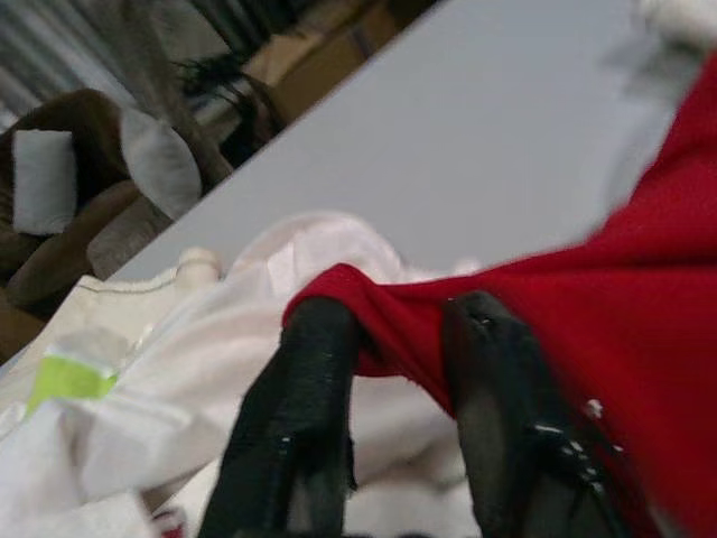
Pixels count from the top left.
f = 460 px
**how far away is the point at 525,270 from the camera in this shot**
Depth: 10.7 centimetres.

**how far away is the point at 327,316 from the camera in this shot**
Depth: 8.2 centimetres.

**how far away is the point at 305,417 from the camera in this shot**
Depth: 6.1 centimetres.

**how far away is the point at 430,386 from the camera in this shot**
Depth: 9.3 centimetres.

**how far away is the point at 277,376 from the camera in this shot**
Depth: 6.7 centimetres.

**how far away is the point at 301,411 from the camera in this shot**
Depth: 6.2 centimetres.

